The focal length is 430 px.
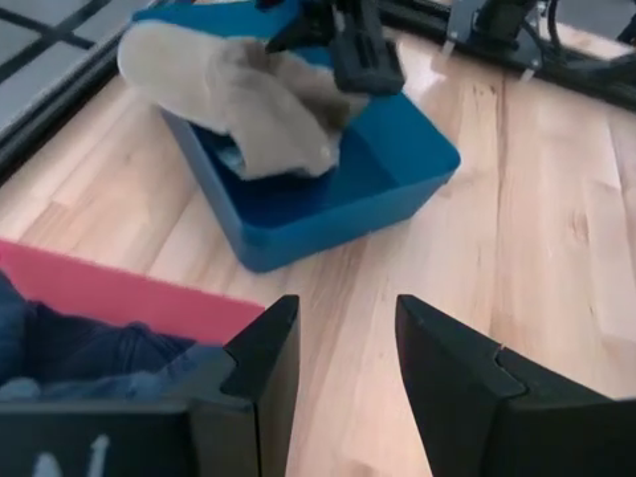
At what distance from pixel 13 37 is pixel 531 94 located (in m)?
1.982

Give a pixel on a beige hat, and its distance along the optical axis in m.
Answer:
[241, 98], 0.306 m

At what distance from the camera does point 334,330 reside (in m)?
0.309

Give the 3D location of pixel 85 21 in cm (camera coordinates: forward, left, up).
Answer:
(184.1, 101.2, 94.3)

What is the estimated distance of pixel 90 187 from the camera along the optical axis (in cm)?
33.7

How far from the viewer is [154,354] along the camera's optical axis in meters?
0.255

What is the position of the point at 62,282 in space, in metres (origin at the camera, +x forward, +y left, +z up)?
(0.246, 0.149, -0.026)

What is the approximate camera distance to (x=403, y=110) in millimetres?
373

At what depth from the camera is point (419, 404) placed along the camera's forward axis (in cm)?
8.8

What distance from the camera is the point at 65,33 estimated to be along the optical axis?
176.8 centimetres

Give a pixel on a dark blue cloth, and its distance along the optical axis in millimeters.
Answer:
(57,351), 250 millimeters

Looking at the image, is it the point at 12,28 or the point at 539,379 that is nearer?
the point at 539,379

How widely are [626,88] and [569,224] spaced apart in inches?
11.06

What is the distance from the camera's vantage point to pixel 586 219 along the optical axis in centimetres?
43.2

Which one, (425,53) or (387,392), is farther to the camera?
(425,53)

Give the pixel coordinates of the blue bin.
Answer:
(334, 199)

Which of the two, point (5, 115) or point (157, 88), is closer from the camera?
point (157, 88)

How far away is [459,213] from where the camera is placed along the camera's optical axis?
400 millimetres

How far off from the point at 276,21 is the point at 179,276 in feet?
0.936

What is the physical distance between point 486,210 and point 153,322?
1.023 feet
